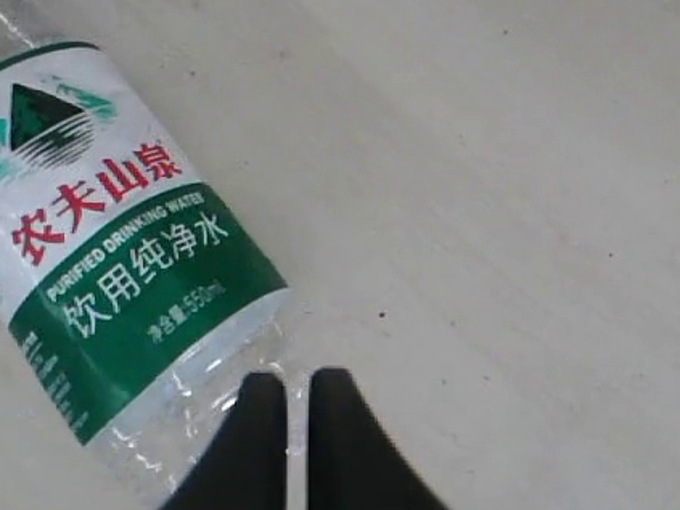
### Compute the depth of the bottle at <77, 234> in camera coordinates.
About 186 mm

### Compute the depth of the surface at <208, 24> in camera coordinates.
About 260 mm

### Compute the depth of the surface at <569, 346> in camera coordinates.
About 239 mm

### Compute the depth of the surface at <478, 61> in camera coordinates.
About 250 mm

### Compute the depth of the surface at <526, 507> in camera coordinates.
About 237 mm

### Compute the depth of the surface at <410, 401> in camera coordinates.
About 243 mm

